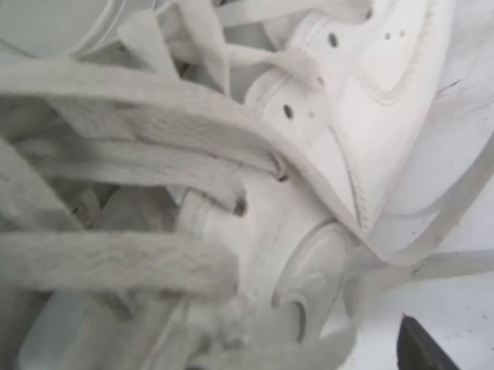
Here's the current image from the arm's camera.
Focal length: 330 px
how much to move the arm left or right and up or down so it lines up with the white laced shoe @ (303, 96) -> right by 0.5 cm and up by 6.0 cm
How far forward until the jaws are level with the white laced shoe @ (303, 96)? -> around 2.3 cm
